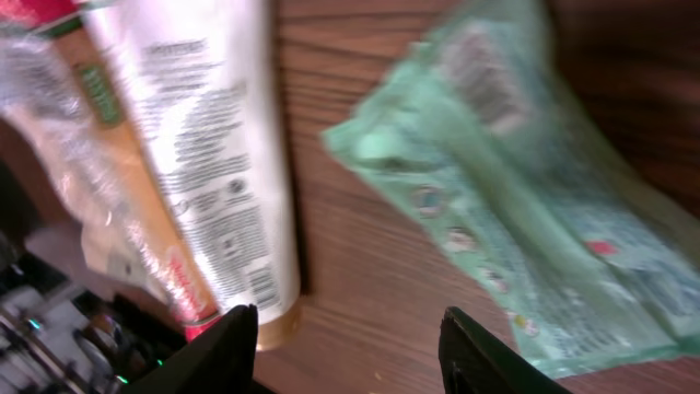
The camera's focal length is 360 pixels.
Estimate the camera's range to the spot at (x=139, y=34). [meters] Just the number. 0.134
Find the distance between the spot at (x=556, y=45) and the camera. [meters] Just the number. 0.104
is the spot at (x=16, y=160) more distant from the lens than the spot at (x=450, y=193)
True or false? True.
